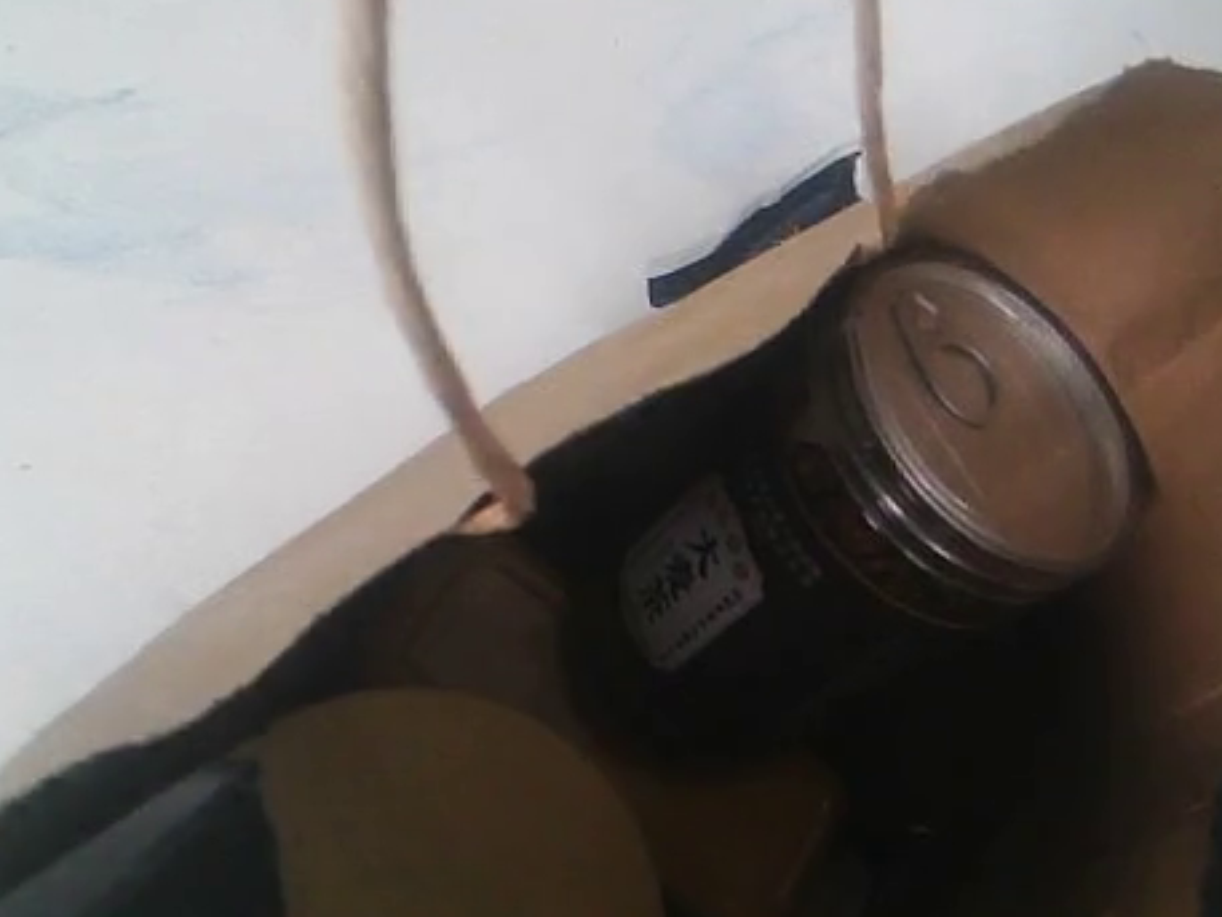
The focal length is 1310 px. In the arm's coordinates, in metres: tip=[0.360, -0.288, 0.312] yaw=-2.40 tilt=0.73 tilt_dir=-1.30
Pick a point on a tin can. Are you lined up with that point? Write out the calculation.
Tin can: at (937, 471)
Where the gripper would land if it went straight down: (464, 868)
Offset right in the image ≈ 0.069 m
Offset up in the image ≈ 0.067 m
Image right, in the arm's axes = (cos(yaw), sin(yaw)) = (cos(-2.40), sin(-2.40)) = (-0.737, -0.675)
Image up, in the arm's axes = (-sin(yaw), cos(yaw)) = (0.675, -0.737)
Move = offset right · image right + offset up · image up = 0.069 · (-0.737, -0.675) + 0.067 · (0.675, -0.737) = (-0.006, -0.096) m
Target = tip + move = (0.360, -0.288) + (-0.006, -0.096) = (0.354, -0.384) m
Length of the move = √((-0.006)² + (-0.096)²) = 0.096 m
Lined up (within 0.02 m)? 0.096 ≥ 0.02, so no
